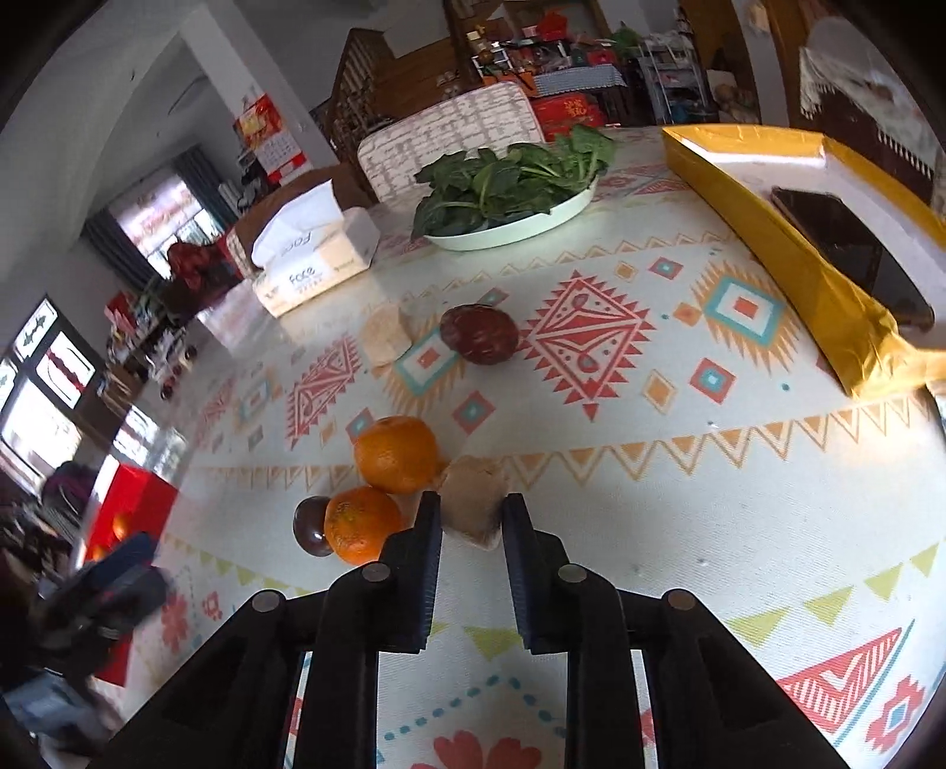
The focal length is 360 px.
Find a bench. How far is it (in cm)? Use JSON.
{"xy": [453, 133], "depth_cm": 62.6}
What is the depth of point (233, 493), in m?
0.222
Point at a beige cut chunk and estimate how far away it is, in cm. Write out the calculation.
Position in the image: (473, 496)
Edge pixels: (464, 539), (479, 457)
Size in pixels = √((479 − 464)² + (539 − 457)²) = 83 px
Actual size ≈ 2.8 cm
Depth = focal length × actual size ÷ size in pixels = 360 × 2.8 ÷ 83 = 12.1 cm
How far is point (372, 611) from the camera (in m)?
0.069
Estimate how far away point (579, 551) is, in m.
0.117
